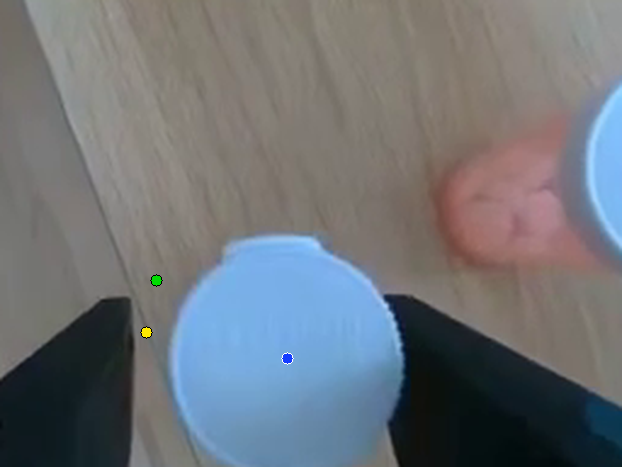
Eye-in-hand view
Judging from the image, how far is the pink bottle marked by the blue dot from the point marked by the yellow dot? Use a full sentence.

A string stretched from the pink bottle marked by the blue dot to the point marked by the yellow dot would measure 6.4 centimetres.

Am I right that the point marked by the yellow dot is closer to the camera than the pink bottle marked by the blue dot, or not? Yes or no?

no

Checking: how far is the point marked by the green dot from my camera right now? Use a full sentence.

The camera is separated from the point marked by the green dot by 14.6 centimetres.

